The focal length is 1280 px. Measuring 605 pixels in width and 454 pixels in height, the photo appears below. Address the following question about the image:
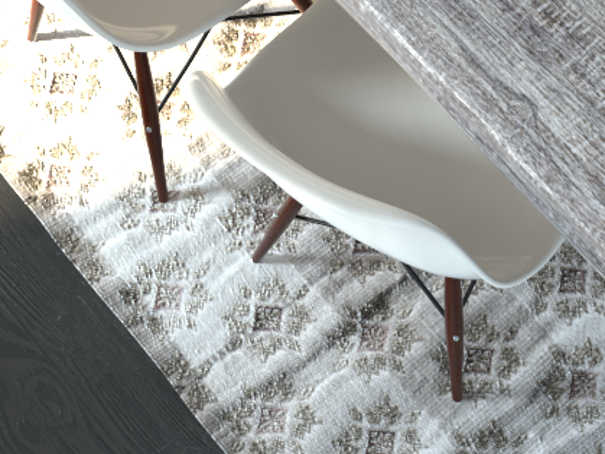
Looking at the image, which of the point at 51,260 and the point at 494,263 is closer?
the point at 494,263

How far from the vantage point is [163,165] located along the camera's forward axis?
203 cm

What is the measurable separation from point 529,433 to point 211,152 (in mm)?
686

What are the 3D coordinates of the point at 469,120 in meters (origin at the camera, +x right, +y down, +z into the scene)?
(0.16, -0.10, 1.26)

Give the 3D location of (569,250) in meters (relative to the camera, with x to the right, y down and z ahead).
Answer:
(0.42, 0.04, 2.01)

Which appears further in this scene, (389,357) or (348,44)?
(389,357)

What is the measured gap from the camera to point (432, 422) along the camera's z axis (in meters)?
1.92

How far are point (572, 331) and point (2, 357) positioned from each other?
892mm

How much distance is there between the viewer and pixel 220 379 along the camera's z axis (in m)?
1.97

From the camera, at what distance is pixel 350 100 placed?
169 centimetres

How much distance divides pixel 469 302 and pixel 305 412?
1.01 ft

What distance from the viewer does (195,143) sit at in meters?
2.12

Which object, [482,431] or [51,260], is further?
[51,260]

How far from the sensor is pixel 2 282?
81.3 inches

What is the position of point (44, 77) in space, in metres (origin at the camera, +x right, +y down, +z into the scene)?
(-0.44, -0.25, 2.19)

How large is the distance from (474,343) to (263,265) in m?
0.36

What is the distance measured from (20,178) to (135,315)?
314 millimetres

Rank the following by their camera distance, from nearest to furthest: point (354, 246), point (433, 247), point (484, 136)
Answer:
point (484, 136)
point (433, 247)
point (354, 246)

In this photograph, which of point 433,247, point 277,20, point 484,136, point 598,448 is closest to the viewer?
point 484,136

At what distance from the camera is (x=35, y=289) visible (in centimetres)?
206

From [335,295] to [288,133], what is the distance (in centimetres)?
43

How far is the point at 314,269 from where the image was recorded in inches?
80.0

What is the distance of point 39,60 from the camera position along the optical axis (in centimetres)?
221
